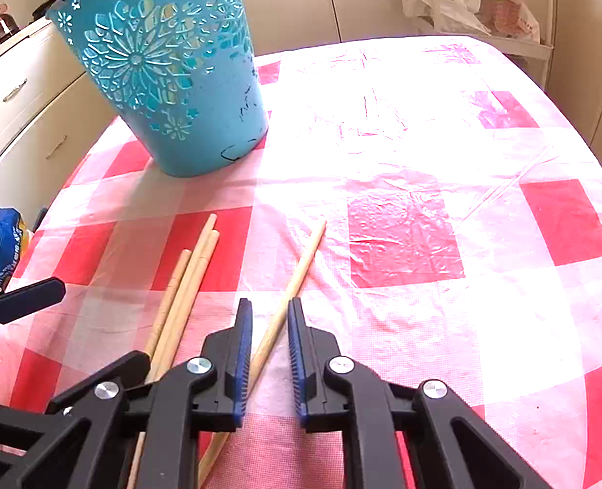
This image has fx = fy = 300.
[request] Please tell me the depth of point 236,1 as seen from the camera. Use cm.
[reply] Roughly 14.1 cm.
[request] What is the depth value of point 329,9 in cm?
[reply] Estimated at 73.3 cm.
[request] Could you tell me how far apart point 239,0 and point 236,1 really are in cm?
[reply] I'd say 0.5 cm.
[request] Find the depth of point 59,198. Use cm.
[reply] About 24.6 cm from the camera.
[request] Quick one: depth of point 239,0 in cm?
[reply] 14.4 cm.
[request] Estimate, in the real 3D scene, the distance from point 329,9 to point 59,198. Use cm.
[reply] I get 92.0 cm.
